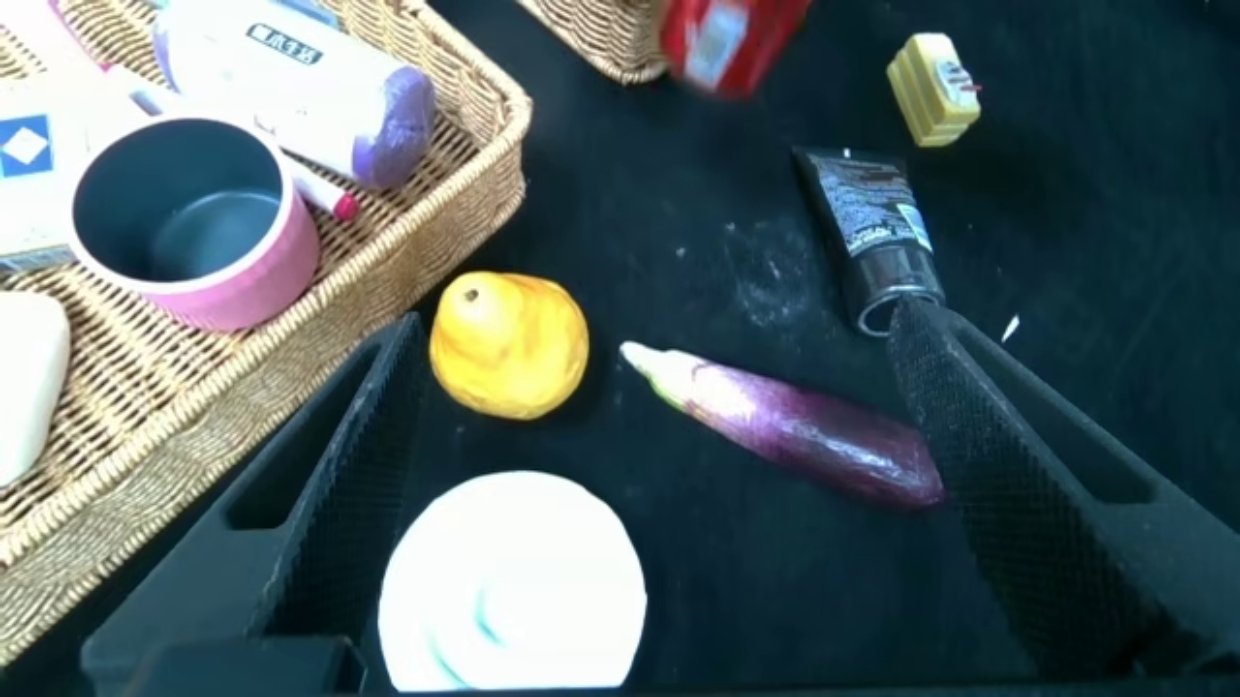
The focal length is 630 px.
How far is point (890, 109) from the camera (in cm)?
41.9
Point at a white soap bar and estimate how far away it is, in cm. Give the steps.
Pixel: (31, 312)
Edges: (34, 295), (34, 463)
Apparent size = 463 - 295 = 168 px
Real size: about 7.4 cm
Depth = focal length * real size / apparent size = 630 * 7.4 / 168 = 27.8 cm
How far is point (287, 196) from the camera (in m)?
0.264
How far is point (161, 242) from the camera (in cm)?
30.2
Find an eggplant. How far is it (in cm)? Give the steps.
Pixel: (845, 446)
Edges: (768, 459), (795, 387)
Apparent size = sqrt((795 - 768)^2 + (459 - 387)^2) = 77 px
Real size: about 3.7 cm
Depth = focal length * real size / apparent size = 630 * 3.7 / 77 = 30.3 cm
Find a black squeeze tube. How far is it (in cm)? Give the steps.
Pixel: (855, 182)
Edges: (828, 246), (919, 213)
Apparent size = sqrt((919 - 828)^2 + (246 - 213)^2) = 97 px
Real size: about 5.3 cm
Depth = focal length * real size / apparent size = 630 * 5.3 / 97 = 34.4 cm
